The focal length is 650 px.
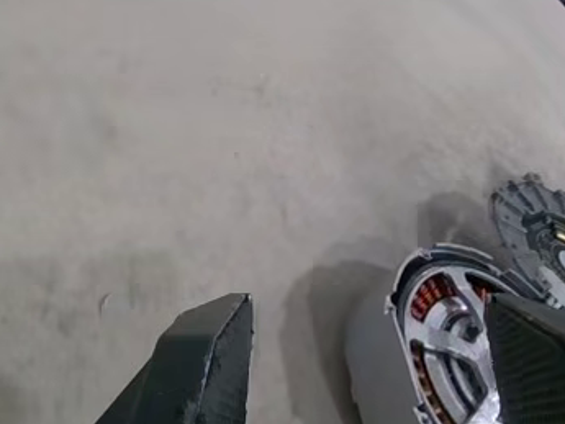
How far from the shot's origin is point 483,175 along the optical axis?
0.32 metres

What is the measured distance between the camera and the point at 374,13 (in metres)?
0.37

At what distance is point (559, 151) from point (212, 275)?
293 millimetres

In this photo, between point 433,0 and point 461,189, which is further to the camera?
point 433,0

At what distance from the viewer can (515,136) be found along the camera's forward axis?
1.220 feet

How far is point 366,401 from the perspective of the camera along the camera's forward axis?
0.17 meters

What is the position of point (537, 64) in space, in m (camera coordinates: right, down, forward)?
(0.191, -0.110, 0.484)

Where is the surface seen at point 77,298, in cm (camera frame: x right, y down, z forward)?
(-4.9, 2.1, 15.5)

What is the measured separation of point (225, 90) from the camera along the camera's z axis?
0.797ft

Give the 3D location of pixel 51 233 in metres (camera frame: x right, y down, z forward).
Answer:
(-0.057, 0.006, 0.164)

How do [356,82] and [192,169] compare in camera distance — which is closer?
[192,169]

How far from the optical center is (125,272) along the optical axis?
167 mm

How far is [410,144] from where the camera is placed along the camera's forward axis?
0.29 meters

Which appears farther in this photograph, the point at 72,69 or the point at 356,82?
the point at 356,82

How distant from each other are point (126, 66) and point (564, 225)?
183 mm

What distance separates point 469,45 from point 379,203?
0.22 m

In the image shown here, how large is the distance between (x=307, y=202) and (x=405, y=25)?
200 millimetres

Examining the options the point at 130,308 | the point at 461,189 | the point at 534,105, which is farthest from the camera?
the point at 534,105

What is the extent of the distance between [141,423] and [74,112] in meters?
0.14

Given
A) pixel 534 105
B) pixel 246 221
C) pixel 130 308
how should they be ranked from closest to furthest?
1. pixel 130 308
2. pixel 246 221
3. pixel 534 105

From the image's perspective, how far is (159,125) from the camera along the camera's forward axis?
0.694 feet

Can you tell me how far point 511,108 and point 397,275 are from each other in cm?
24.5

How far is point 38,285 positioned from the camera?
0.15 meters
